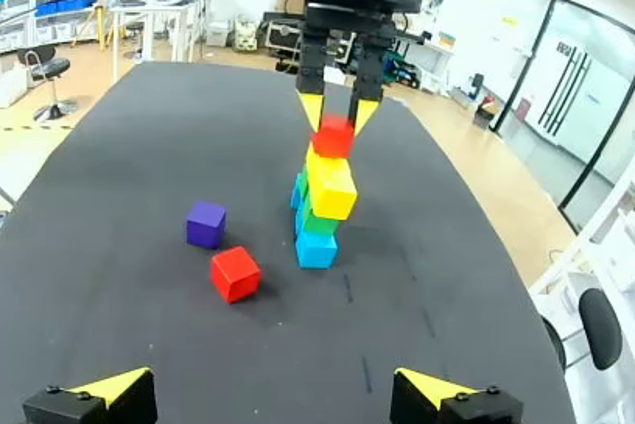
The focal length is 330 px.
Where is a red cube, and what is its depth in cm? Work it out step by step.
Location: (235, 273)
Endpoints: (223, 251), (246, 297)
Size in the image = √((246 − 223)² + (297 − 251)²) = 51 px
Physical size ≈ 4.3 cm
Distance = focal length × physical size ÷ size in the image = 330 × 4.3 ÷ 51 = 27.8 cm
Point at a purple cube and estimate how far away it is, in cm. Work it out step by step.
Location: (204, 223)
Endpoints: (201, 247), (209, 204)
Size in the image = √((209 − 201)² + (247 − 204)²) = 44 px
Physical size ≈ 4.1 cm
Distance = focal length × physical size ÷ size in the image = 330 × 4.1 ÷ 44 = 30.7 cm
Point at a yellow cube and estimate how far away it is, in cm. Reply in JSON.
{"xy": [329, 175], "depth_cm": 27.4}
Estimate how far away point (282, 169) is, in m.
0.425
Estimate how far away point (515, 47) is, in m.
2.996
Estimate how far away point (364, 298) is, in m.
0.311
